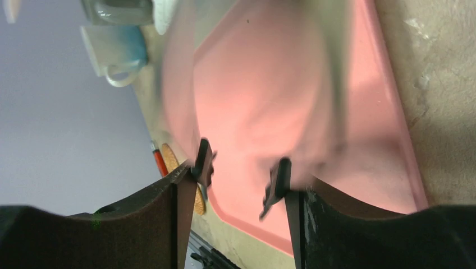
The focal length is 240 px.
**How far off is the white mug from the hand's fingertips (cm)? A rough figure will do. Tell me briefly.**
39 cm, roughly.

